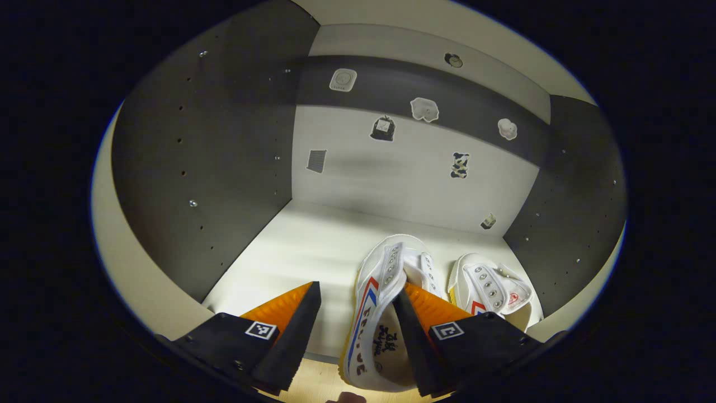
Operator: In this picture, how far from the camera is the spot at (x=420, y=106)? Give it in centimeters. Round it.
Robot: 21 centimeters.
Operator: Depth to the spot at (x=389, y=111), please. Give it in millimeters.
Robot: 226 millimeters.
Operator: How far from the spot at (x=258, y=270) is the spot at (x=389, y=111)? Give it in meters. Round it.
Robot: 0.30 meters.
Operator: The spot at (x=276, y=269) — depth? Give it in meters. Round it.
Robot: 0.19 meters.
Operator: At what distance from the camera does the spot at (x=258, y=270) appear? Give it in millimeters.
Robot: 178 millimeters.
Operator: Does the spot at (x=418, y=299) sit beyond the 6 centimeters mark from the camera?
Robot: Yes.
